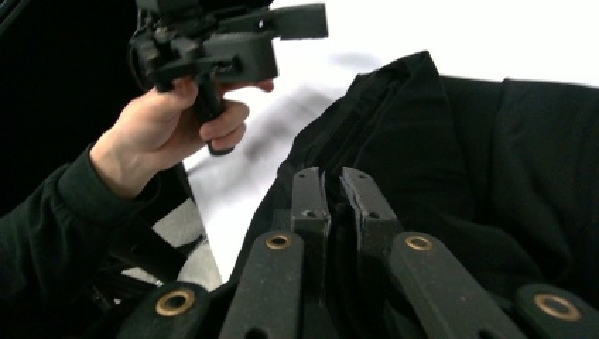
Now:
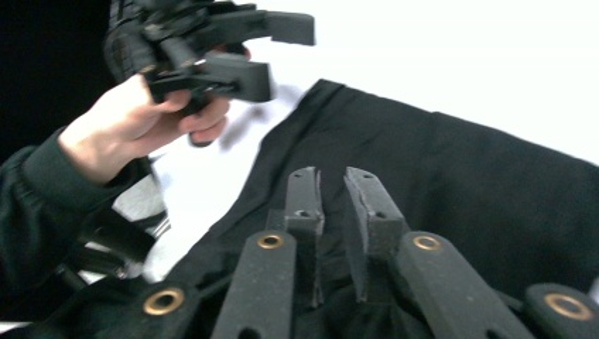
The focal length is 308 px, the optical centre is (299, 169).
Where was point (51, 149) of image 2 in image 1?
[82, 163]
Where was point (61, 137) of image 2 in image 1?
[91, 152]
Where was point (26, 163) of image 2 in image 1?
[61, 179]
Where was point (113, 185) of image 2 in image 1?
[139, 200]
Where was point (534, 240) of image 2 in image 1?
out of view
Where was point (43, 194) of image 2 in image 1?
[73, 207]
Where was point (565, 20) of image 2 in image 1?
out of view
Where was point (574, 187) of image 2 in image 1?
out of view
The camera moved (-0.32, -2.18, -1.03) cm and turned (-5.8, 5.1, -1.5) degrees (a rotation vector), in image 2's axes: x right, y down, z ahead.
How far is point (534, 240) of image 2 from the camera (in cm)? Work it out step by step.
Same point in image 1: out of view, so can't triangulate
Depth ~ 14.3 cm
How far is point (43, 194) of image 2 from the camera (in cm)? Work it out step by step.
Same point in image 1: (73, 207)
Lens distortion: small
Corrected for the turn = (73, 207) rotated by (5.8, -5.1, 1.5) degrees = (29, 171)
Shift in y = 171 - 194 = -23 px
Pixels from centre = 171 - 169 = 2 px
Depth = (focal length * move down - pixels from centre * move ahead) / shift = (308 * (-2.18) - 2 * (-1.03)) / (-23) = (-671.44 - (-2.06)) / (-23) = -669.38 / (-23) = 29.1 cm
